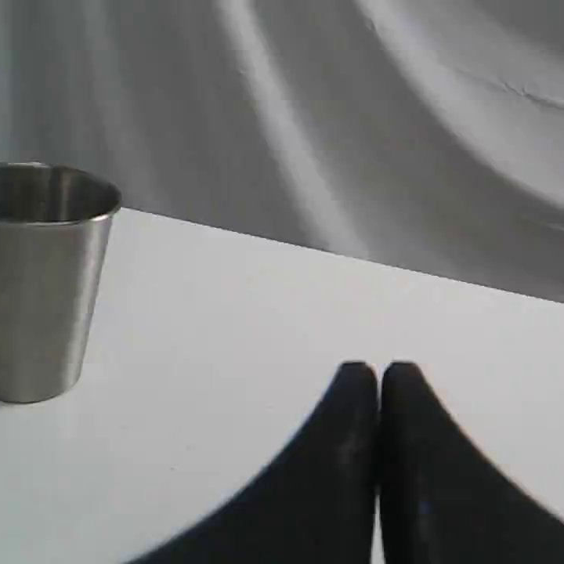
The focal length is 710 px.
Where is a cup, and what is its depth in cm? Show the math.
Pixel: (35, 208)
Edge pixels: (28, 163), (60, 393)
Span in the image = sqrt((60 - 28)^2 + (393 - 163)^2) = 232 px
True span: about 14.1 cm
Depth = focal length * true span / span in the image = 710 * 14.1 / 232 = 43.2 cm
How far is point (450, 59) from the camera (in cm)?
101.1
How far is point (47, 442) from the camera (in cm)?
40.3
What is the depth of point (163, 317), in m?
0.551
